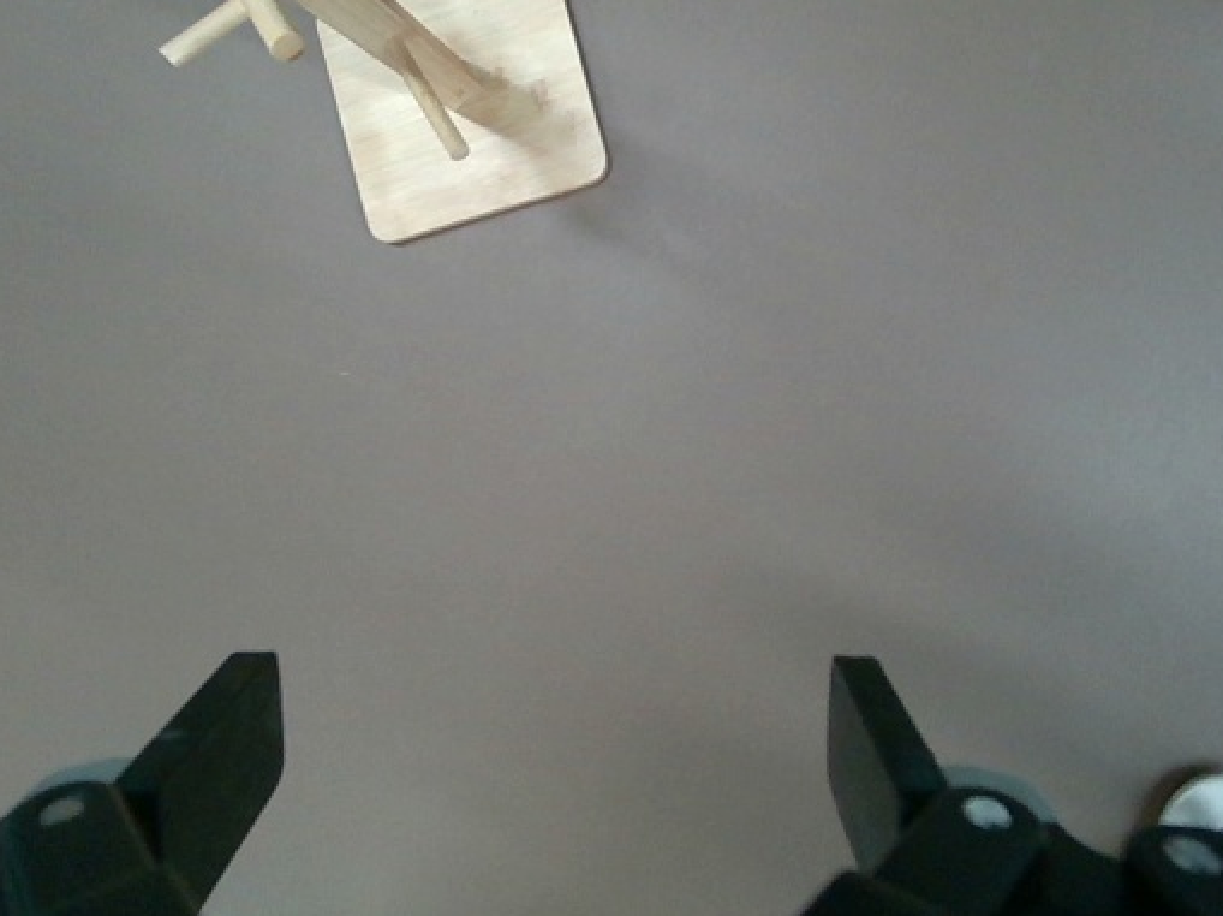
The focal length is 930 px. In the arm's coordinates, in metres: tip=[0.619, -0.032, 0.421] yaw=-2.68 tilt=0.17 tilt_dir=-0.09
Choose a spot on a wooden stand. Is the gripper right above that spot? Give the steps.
Wooden stand: at (452, 61)
Going straight down, the gripper lands at: (695, 451)
Error right in the picture ≈ -0.132 m
Error up in the picture ≈ 0.233 m
Picture right, in the arm's axes = (cos(yaw), sin(yaw)) = (cos(-2.68), sin(-2.68)) = (-0.895, -0.445)
Picture up, in the arm's axes = (-sin(yaw), cos(yaw)) = (0.445, -0.895)
Move = error right × picture right + error up × picture up = -0.132 × (-0.895, -0.445) + 0.233 × (0.445, -0.895) = (0.222, -0.150) m
Target = tip + move = (0.619, -0.032) + (0.222, -0.150) = (0.841, -0.182) m
Length of the move = √(0.222² + (-0.150)²) = 0.268 m
Lined up (within 0.02 m)? 0.268 ≥ 0.02, so no
